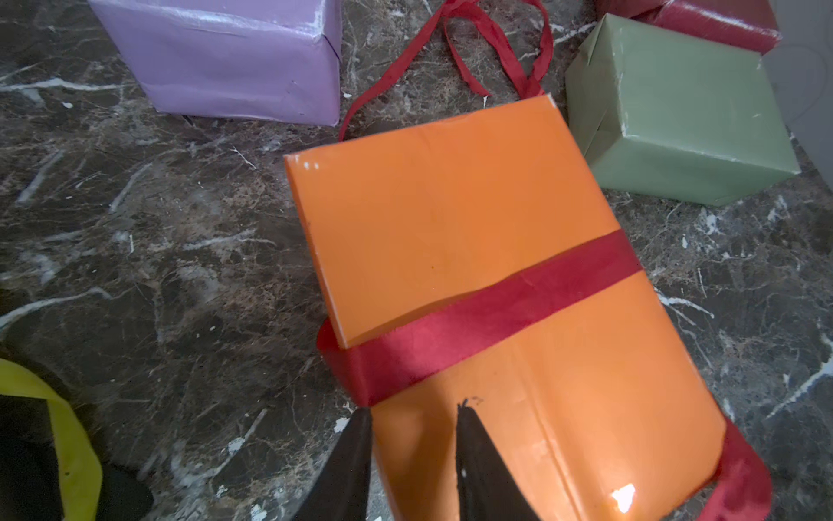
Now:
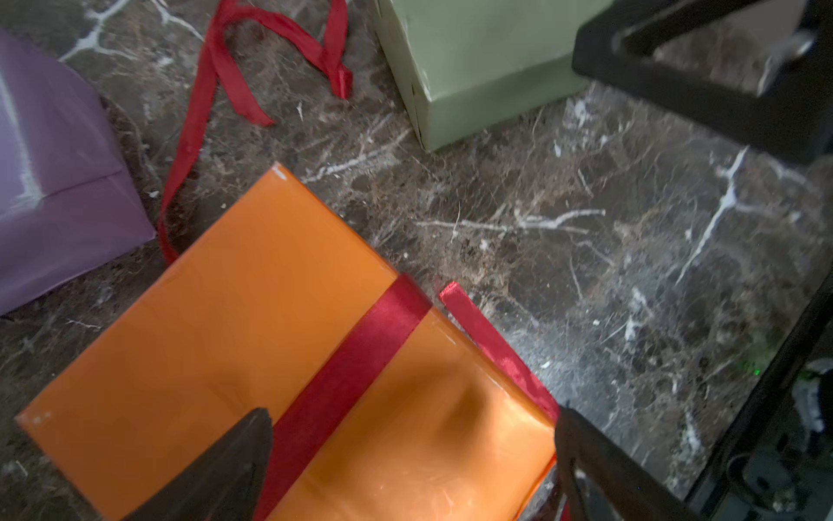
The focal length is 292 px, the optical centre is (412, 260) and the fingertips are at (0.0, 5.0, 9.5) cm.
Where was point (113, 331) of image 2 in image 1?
[382, 137]
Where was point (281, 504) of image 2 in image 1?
[486, 352]
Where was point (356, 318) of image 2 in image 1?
[588, 237]
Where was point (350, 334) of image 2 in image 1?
[582, 246]
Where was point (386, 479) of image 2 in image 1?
[576, 392]
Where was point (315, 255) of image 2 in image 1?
[563, 173]
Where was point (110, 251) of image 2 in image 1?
[302, 114]
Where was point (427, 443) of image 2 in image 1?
[622, 380]
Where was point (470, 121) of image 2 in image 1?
[628, 177]
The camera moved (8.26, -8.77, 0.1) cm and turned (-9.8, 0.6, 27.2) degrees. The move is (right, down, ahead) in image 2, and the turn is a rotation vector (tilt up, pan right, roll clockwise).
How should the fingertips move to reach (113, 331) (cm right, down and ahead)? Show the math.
Match in image 1: (382, 137)
Lens distortion: small
Without the rotation = (382, 137) rotated by (9.8, -0.6, -27.2) degrees = (306, 106)
Parallax in y = 106 - 331 = -225 px
Pixels from centre = 106 - 260 = -154 px
Depth = (focal length * move down - pixels from centre * move ahead) / parallax = (292 * (-8.77) - (-154) * 0.1) / (-225) = (-2560.84 - (-15.4)) / (-225) = -2545.44 / (-225) = 11.3 cm
Right of the camera: about -11.6 cm
Down from the camera: about 2.6 cm
Offset = (right, down, depth) - fingertips = (-11.6, 2.6, 11.3) - (0.0, 5.0, 9.5) = (-11.6, -2.4, 1.8) cm
Would closing now pinch that exact spot? no
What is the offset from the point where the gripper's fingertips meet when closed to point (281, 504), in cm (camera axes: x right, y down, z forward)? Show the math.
Match in image 1: (486, 352)
Lens distortion: small
Without the rotation = (486, 352) rotated by (9.8, -0.6, -27.2) degrees = (502, 260)
Parallax in y = 260 - 504 = -244 px
Pixels from centre = 260 - 260 = 0 px
Depth = (focal length * move down - pixels from centre * move ahead) / parallax = (292 * (-8.77) - 0 * 0.1) / (-244) = (-2560.84 - 0) / (-244) = -2560.84 / (-244) = 10.5 cm
Right of the camera: about -4.7 cm
Down from the camera: about 8.3 cm
Offset = (right, down, depth) - fingertips = (-4.7, 8.3, 10.5) - (0.0, 5.0, 9.5) = (-4.7, 3.3, 1.0) cm
Would closing now pinch that exact spot? no
